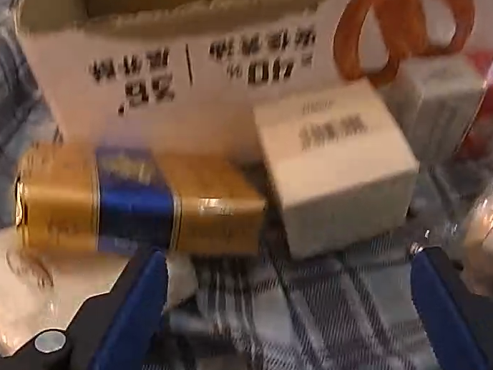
With fingers that open to 3 cm, is the white box located at [336, 170] narrow enough for the gripper to close around it?
1. No
2. Yes
1
Should the white box located at [336, 170] be moved right or left so that it lands in the horizontal middle of the photo?
1. left
2. right
1
